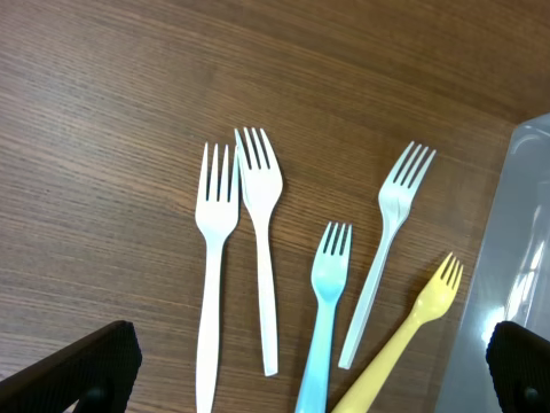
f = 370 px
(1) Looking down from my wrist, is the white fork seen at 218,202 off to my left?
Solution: yes
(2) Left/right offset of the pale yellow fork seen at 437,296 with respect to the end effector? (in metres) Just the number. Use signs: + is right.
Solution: 0.089
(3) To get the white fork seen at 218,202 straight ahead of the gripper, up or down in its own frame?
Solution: down
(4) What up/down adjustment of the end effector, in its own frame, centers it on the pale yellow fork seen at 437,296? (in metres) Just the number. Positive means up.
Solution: -0.106
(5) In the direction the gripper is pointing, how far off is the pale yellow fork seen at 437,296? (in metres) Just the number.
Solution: 0.145
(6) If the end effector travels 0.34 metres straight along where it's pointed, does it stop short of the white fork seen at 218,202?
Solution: no
